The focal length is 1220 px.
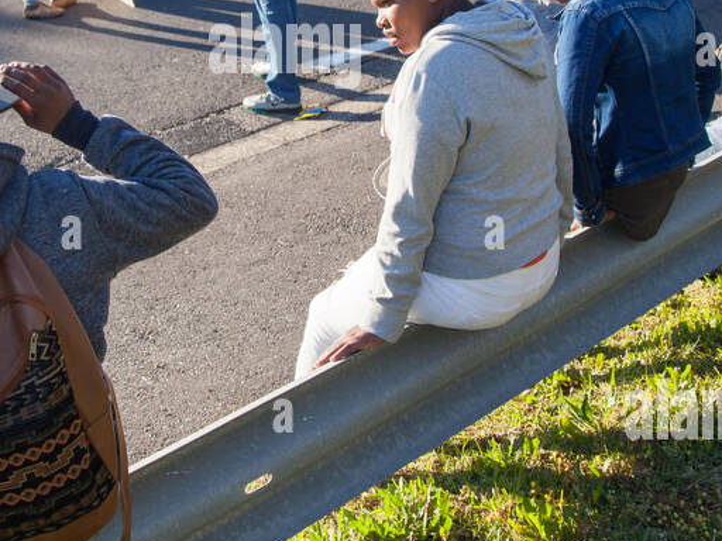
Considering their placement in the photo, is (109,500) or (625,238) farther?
(625,238)

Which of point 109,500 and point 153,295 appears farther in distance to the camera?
point 153,295

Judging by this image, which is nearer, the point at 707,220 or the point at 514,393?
the point at 514,393

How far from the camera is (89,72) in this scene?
7.99m

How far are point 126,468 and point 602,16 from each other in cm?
205

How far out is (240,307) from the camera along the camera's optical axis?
5.14 meters

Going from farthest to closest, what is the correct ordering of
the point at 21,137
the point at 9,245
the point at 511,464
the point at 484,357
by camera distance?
the point at 21,137 → the point at 511,464 → the point at 484,357 → the point at 9,245

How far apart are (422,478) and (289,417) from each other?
118 cm

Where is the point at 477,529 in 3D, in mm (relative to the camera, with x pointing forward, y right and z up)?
(3583, 322, -717)

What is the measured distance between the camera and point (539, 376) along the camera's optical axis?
11.1ft

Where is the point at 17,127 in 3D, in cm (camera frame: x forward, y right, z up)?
(671, -193, 80)

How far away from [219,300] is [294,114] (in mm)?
2351

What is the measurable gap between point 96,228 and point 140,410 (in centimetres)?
194

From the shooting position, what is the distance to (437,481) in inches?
154

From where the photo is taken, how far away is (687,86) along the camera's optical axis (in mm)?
3867

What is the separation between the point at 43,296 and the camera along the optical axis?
2401mm

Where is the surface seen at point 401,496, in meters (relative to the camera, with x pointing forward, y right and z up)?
(3.73, 0.11, -0.66)

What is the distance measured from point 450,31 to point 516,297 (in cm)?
73

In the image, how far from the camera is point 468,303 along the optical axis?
3.24 metres

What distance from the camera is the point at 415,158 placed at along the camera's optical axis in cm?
320

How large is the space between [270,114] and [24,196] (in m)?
4.91

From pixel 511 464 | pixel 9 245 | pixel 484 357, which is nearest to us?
pixel 9 245

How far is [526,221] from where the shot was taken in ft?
11.0
